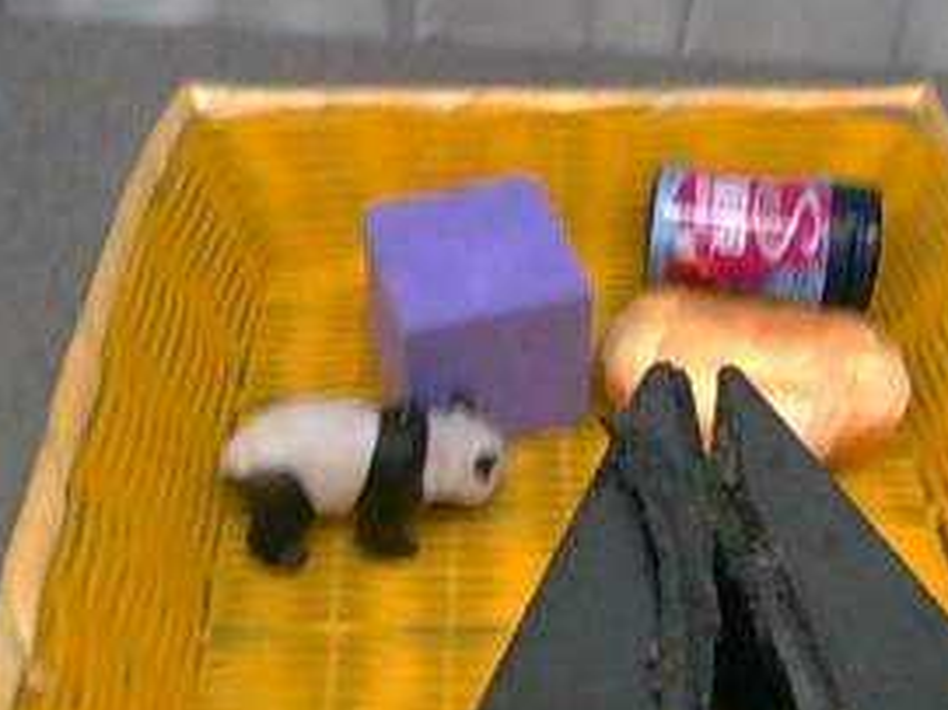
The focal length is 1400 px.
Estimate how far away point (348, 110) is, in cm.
50.0
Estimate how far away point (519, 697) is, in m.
0.067
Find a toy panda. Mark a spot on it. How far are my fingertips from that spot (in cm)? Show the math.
Where the fingertips would meet: at (689, 408), depth ≈ 10.2 cm
Toy panda: at (327, 456), depth ≈ 38.5 cm
Ahead = object depth - fingertip depth = 38.5 - 10.2 = 28.3 cm
Right of the fingertips ≈ -7.1 cm
Down from the fingertips ≈ 6.5 cm
Straight-line distance = √(ahead² + right² + down²) = √(28.3² + (-7.1)² + 6.5²) = 29.9 cm
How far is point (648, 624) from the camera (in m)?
0.072
